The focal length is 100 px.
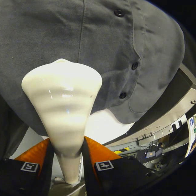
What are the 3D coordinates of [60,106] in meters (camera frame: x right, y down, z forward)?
(-0.042, 0.012, 0.107)

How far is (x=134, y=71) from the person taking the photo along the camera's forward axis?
0.19 metres

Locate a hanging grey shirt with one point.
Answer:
[40, 40]

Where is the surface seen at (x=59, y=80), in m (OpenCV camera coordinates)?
(-0.043, -0.023, 0.105)

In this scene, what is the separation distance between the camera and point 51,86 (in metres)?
0.10

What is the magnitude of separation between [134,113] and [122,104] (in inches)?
2.80

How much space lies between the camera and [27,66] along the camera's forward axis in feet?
0.33

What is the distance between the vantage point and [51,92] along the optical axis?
103mm

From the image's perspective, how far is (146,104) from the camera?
0.885ft

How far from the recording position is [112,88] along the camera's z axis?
0.19m

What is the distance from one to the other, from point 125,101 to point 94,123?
0.368ft

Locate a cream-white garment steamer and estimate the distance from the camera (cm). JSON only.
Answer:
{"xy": [62, 101], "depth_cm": 10.7}

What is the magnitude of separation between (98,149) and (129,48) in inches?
7.06

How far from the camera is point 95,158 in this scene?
0.08 meters

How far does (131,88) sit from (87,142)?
15.9 centimetres

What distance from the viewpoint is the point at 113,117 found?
28.9 centimetres

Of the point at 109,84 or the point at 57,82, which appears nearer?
the point at 57,82

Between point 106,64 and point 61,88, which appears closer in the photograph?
point 61,88

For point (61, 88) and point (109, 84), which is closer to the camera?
point (61, 88)
